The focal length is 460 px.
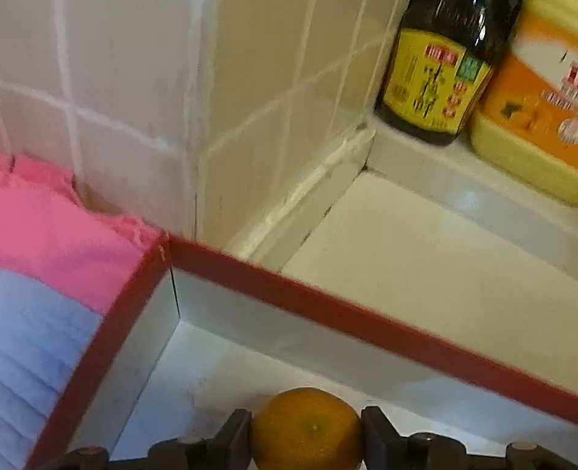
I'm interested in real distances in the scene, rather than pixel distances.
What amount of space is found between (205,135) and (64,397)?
10.9cm

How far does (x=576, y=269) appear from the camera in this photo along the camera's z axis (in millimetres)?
366

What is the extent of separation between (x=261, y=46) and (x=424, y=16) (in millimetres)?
211

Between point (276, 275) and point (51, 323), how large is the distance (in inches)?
4.67

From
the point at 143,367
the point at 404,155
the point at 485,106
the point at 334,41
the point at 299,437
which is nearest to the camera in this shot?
the point at 299,437

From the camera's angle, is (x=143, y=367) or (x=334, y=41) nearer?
(x=143, y=367)

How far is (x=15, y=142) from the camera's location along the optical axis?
235 millimetres

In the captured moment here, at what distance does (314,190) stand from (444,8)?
0.599 feet

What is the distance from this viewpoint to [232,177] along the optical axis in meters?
0.214

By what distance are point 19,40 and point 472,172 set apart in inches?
13.91

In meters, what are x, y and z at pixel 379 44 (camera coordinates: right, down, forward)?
(0.067, -0.149, 0.324)

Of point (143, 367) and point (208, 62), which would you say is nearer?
point (208, 62)

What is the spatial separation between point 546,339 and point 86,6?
14.58 inches

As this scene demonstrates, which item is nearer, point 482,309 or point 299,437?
point 299,437

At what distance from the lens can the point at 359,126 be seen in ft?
1.267

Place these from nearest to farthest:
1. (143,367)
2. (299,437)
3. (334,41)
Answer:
(299,437) < (143,367) < (334,41)

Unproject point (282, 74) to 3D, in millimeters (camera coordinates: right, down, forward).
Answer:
(-4, -77, 207)

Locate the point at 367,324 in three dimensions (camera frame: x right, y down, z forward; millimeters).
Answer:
(29, 32, 162)

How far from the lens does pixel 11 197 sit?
203 mm

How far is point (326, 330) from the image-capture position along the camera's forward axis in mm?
174

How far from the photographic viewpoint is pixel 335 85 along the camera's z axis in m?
0.283

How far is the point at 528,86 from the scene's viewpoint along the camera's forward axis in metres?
0.323

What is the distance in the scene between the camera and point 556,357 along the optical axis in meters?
0.303
